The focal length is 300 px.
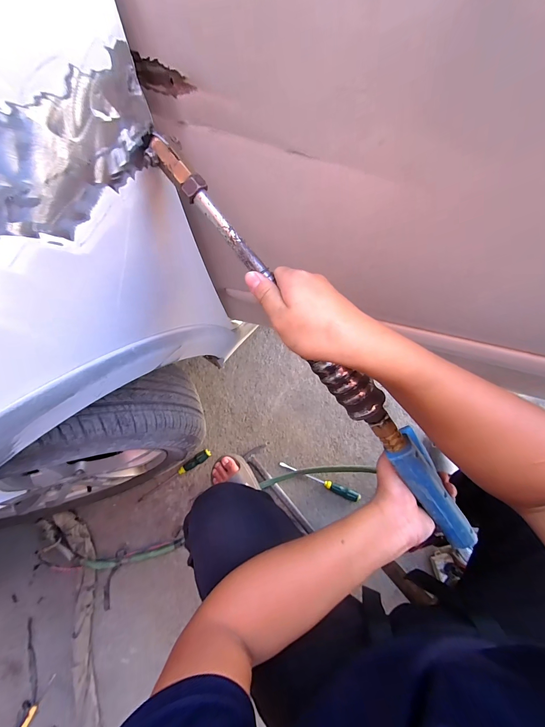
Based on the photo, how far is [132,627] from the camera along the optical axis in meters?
0.775

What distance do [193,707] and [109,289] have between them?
0.378 metres

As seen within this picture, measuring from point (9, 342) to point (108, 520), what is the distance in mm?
785

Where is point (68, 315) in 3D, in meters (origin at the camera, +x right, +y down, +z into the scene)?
(-0.217, -0.051, 0.316)

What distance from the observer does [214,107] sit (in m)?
0.264

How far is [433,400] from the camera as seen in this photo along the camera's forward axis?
24.9cm

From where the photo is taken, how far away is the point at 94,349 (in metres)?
0.357

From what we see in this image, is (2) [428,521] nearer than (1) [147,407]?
Yes

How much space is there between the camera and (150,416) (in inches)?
20.13

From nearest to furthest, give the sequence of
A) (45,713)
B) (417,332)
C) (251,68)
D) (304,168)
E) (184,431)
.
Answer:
(251,68)
(304,168)
(417,332)
(184,431)
(45,713)

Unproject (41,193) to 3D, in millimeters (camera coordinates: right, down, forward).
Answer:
(-185, -136, 238)

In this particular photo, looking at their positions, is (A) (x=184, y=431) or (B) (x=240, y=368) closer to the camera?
(A) (x=184, y=431)

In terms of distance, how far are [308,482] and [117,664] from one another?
662 mm

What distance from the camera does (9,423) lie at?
31.1 cm

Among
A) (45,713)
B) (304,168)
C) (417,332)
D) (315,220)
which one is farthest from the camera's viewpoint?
(45,713)

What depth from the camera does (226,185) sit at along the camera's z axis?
1.091 ft

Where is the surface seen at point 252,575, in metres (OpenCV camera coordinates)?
(-0.022, 0.237, 0.332)

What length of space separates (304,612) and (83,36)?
53.8 cm

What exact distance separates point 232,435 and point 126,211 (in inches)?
29.53

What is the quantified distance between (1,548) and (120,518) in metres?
0.326

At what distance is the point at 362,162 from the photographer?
0.270 m

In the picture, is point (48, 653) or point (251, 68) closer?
point (251, 68)

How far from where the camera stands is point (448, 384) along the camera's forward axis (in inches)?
9.64
